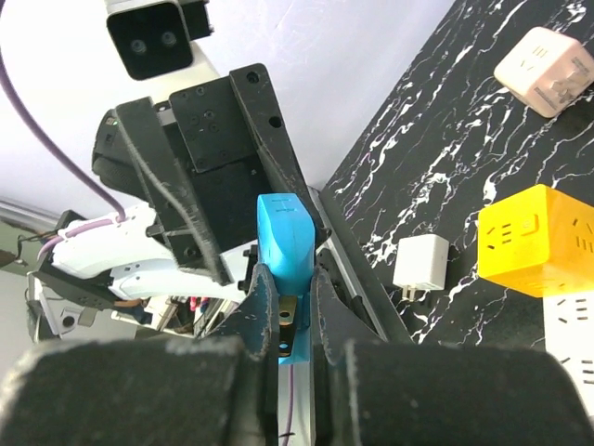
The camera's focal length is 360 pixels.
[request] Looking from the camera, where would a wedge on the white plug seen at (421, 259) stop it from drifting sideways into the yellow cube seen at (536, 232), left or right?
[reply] right
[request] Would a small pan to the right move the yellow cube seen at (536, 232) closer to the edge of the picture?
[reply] no
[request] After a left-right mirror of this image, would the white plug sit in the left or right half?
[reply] left
